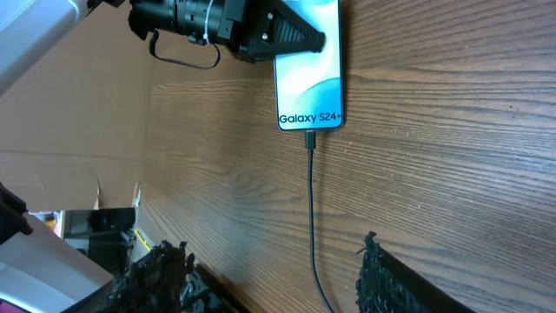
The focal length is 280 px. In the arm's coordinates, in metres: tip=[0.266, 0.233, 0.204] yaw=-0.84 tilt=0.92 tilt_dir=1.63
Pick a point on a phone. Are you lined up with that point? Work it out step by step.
Phone: pixel (307, 70)
Going straight down, the gripper lands at: (454, 211)
Gap right in the image ≈ -0.127 m
Gap up in the image ≈ 0.149 m
Image right, in the arm's axes = (cos(yaw), sin(yaw)) = (cos(-0.84), sin(-0.84)) = (0.667, -0.745)
Image up, in the arm's axes = (-sin(yaw), cos(yaw)) = (0.745, 0.667)
Move = gap right · image right + gap up · image up = -0.127 · (0.667, -0.745) + 0.149 · (0.745, 0.667) = (0.026, 0.194) m
Target = tip + move = (0.266, 0.233) + (0.026, 0.194) = (0.292, 0.427) m
Length of the move = √(0.026² + 0.194²) = 0.196 m
Lined up (within 0.02 m)? 0.196 ≥ 0.02, so no
